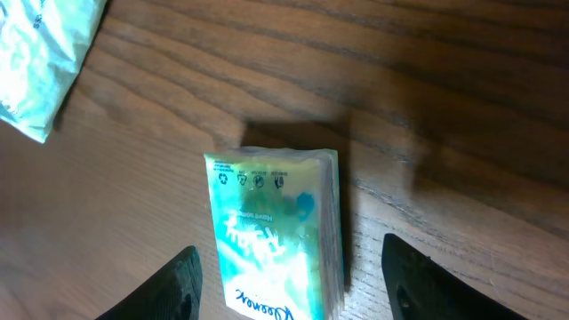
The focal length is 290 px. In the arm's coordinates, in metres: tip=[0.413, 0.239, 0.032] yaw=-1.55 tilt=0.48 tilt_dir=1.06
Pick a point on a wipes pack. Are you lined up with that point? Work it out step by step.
Wipes pack: pixel (273, 185)
Where the gripper would land: (293, 249)
Offset right in the image ≈ -0.009 m
Offset up in the image ≈ 0.023 m
Image right, in the arm's axes = (cos(yaw), sin(yaw)) = (cos(-1.55), sin(-1.55)) = (0.021, -1.000)
Image up, in the arm's axes = (-sin(yaw), cos(yaw)) = (1.000, 0.021)
Move = offset right × image right + offset up × image up = -0.009 × (0.021, -1.000) + 0.023 × (1.000, 0.021) = (0.023, 0.009) m
New position = tip + move = (0.413, 0.239) + (0.023, 0.009) = (0.436, 0.248) m
Length of the move = √(0.023² + 0.009²) = 0.025 m
Lined up (within 0.02 m)? 0.025 ≥ 0.02, so no
